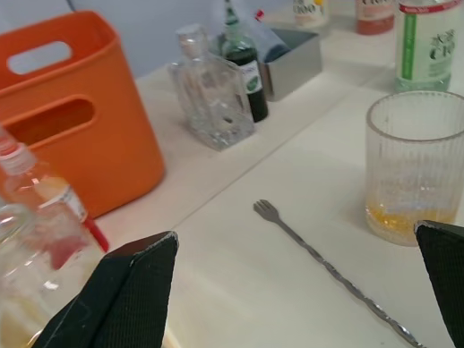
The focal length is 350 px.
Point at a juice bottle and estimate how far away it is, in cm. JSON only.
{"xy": [374, 4], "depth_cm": 55.6}
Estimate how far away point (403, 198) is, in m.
0.242
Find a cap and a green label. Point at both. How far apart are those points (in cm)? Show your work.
Cap: pixel (193, 42), depth ≈ 37.0 cm
Green label: pixel (410, 20), depth ≈ 36.5 cm
Offset in the image plane ≈ 22.8 cm
Depth offset = 37.0 - 36.5 = 0.5 cm
Distance = √(offset in the image plane² + depth offset²) = √(22.8² + 0.5²) = 22.8 cm
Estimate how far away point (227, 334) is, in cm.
24.5
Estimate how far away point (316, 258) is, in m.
0.276
